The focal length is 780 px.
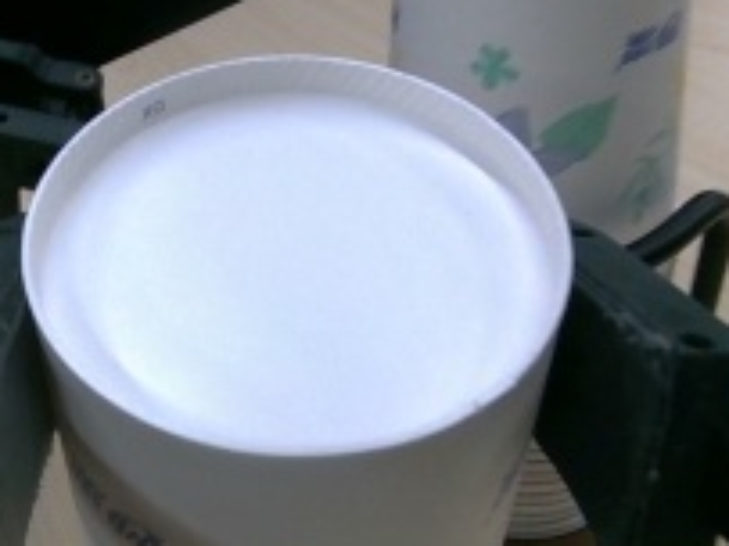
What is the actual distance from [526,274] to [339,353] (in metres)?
0.021

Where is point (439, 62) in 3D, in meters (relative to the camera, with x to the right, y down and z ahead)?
(0.014, -0.041, 0.153)

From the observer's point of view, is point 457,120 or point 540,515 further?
point 540,515

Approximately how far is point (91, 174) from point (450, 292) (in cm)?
4.1

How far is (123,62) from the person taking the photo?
1.658ft

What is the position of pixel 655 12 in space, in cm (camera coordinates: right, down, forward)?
(5.1, -4.7, 14.9)

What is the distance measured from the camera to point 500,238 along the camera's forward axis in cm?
8.6

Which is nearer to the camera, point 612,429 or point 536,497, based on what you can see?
point 612,429

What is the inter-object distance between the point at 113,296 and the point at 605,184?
0.114m

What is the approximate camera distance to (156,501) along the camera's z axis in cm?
7.3

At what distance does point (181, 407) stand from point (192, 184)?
0.027 meters

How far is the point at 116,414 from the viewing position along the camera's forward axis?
0.068 m

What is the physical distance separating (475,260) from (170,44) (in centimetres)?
48.2

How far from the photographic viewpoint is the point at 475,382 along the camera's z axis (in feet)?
0.251

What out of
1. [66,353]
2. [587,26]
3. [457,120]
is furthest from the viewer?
[587,26]

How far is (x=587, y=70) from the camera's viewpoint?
0.486ft

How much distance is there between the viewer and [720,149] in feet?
1.259

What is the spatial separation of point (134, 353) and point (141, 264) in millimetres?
11

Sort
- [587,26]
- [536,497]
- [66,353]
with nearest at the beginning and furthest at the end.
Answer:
[66,353] → [587,26] → [536,497]

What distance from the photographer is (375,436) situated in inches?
2.79

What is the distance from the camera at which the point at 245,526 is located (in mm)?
71

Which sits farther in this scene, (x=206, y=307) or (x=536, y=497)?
(x=536, y=497)

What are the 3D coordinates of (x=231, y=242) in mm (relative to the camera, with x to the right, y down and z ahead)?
(-14, -3, 82)
